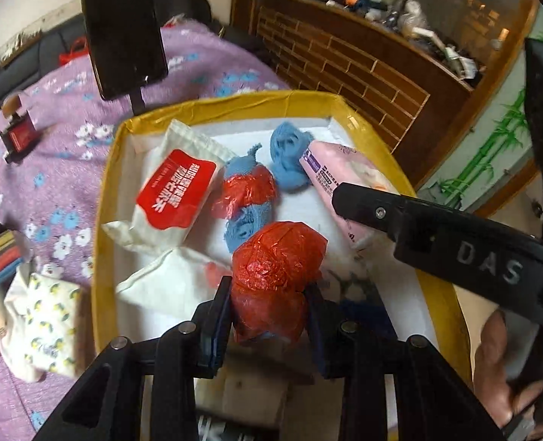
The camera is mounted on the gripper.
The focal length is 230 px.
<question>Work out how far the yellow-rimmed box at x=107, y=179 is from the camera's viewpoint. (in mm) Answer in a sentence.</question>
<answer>The depth of the yellow-rimmed box at x=107, y=179 is 144 millimetres.</answer>
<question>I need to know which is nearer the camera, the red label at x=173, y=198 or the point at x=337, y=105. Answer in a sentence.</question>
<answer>Looking at the red label at x=173, y=198 and the point at x=337, y=105, what sits nearer the lens is the red label at x=173, y=198.</answer>
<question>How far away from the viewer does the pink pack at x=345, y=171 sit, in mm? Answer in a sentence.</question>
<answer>The distance between the lens and the pink pack at x=345, y=171 is 137 millimetres.</answer>
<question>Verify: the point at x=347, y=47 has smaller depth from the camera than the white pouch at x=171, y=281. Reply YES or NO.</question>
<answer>NO</answer>
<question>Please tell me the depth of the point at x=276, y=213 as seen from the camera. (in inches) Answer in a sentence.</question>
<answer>From where the picture was taken, the point at x=276, y=213 is about 7.3 inches away.</answer>
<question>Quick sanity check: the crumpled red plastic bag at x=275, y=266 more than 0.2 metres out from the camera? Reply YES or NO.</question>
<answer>NO</answer>
